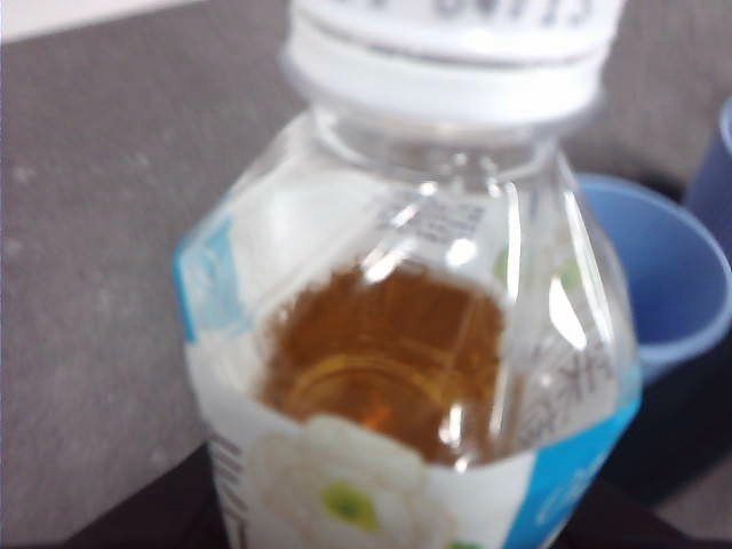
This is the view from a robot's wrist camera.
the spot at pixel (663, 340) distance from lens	0.204 m.
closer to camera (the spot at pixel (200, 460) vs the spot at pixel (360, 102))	The spot at pixel (200, 460).
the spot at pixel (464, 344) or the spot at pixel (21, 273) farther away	The spot at pixel (21, 273).
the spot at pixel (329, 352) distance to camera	0.139 m.
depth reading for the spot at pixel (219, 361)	0.107 m.
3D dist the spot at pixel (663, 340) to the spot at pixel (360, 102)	0.158 m.
